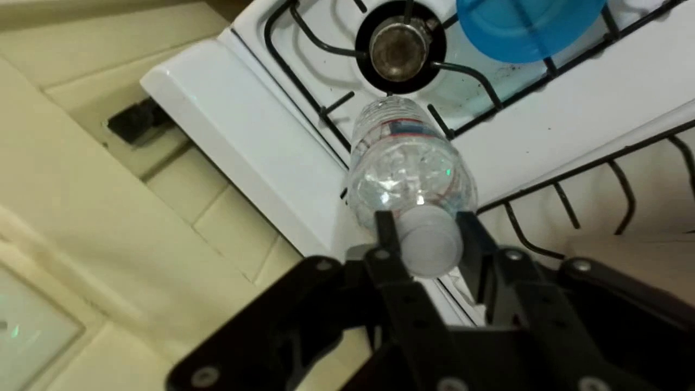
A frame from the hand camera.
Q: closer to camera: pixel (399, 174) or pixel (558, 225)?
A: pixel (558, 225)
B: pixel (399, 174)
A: B
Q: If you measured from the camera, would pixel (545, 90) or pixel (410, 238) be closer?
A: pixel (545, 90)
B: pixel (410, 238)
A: B
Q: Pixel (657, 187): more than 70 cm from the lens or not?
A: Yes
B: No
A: B
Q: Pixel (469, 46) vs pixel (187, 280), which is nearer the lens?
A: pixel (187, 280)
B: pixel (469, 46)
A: A
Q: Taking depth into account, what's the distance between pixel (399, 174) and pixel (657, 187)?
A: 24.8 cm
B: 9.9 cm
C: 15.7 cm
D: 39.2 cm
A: D
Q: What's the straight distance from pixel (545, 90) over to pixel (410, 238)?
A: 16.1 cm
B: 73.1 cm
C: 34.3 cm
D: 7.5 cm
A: C
